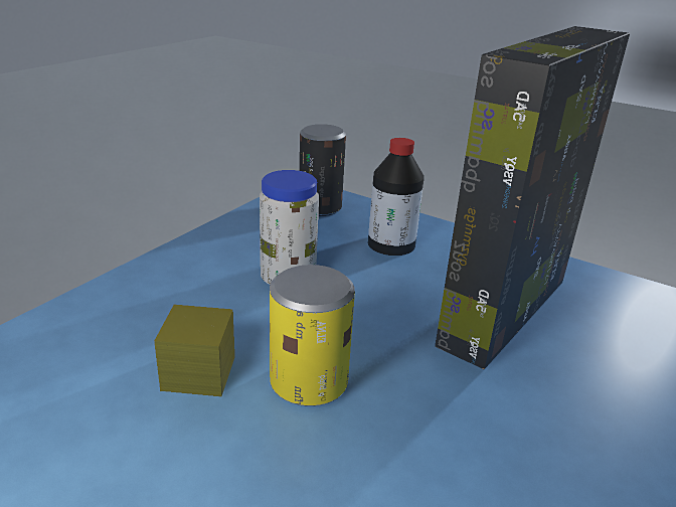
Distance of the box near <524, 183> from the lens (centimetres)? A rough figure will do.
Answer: Around 51 cm.
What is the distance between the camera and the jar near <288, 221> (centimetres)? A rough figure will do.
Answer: It's 67 cm away.
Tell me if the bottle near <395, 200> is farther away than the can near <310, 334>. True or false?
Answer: True
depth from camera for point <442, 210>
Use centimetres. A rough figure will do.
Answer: 274 cm from the camera.
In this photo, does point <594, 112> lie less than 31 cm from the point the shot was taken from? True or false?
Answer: False
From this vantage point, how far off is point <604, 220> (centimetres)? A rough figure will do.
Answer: About 273 cm from the camera.
